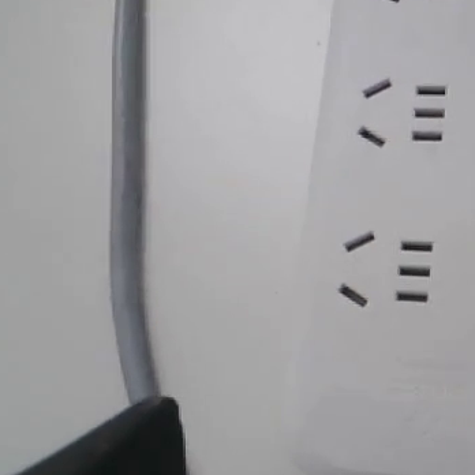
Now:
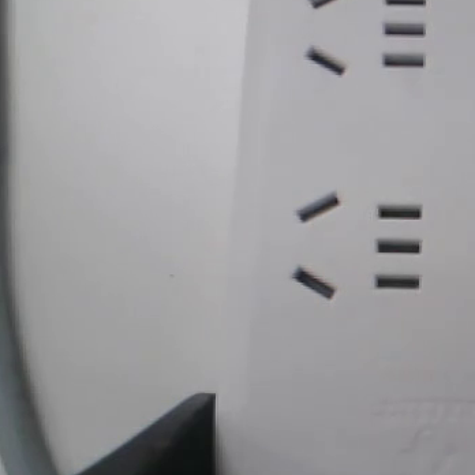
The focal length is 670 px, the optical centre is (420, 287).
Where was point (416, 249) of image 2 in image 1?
[427, 273]
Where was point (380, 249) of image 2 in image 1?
[401, 272]
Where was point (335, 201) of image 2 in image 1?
[371, 237]
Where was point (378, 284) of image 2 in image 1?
[398, 298]
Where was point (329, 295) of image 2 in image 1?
[363, 304]
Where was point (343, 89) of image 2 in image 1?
[382, 157]
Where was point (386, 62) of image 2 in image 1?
[415, 137]
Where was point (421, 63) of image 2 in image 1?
[439, 138]
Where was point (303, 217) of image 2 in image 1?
[348, 248]
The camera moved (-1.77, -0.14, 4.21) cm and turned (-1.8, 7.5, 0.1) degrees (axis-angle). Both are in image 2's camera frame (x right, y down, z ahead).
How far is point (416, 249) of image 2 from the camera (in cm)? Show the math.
In image 1: (427, 273)
Lens distortion: small
Corrected for the turn = (427, 273) rotated by (1.8, -7.5, -0.1) degrees = (339, 252)
Parallax in x = 339 - 416 = -77 px
Pixels from centre = 339 - 420 = -81 px
Depth = (focal length * move right - pixels from centre * move ahead) / parallax = (670 * (-1.77) - (-81) * 4.21) / (-77) = (-1185.9 - (-341.01)) / (-77) = -844.89 / (-77) = 11.0 cm
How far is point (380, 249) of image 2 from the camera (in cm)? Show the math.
In image 1: (401, 272)
Lens distortion: small
Corrected for the turn = (401, 272) rotated by (1.8, -7.5, -0.1) degrees = (312, 251)
Parallax in x = 312 - 380 = -68 px
Pixels from centre = 312 - 420 = -108 px
Depth = (focal length * move right - pixels from centre * move ahead) / parallax = (670 * (-1.77) - (-108) * 4.21) / (-68) = (-1185.9 - (-454.68)) / (-68) = -731.22 / (-68) = 10.8 cm
